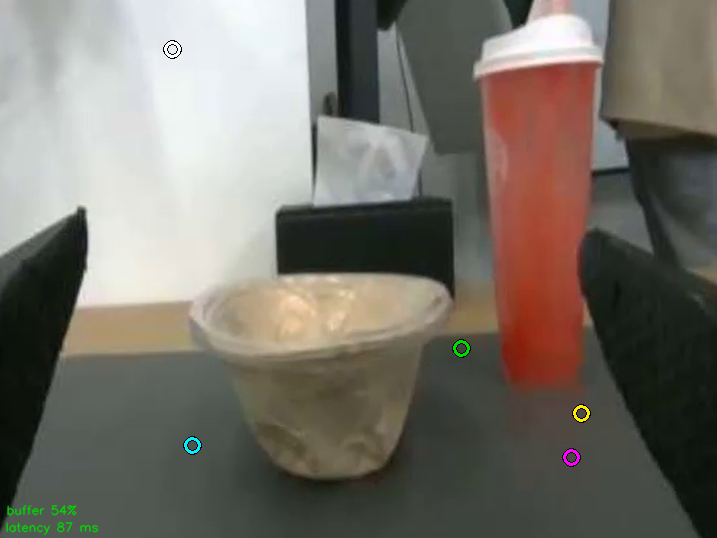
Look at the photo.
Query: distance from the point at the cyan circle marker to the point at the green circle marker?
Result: 26.5 cm
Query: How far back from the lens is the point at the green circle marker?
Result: 57.9 cm
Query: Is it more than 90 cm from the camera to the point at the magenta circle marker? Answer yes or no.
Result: no
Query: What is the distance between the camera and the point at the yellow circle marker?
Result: 42.8 cm
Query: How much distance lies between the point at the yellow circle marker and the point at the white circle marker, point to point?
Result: 66.2 cm
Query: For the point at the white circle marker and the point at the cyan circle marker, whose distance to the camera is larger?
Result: the point at the white circle marker
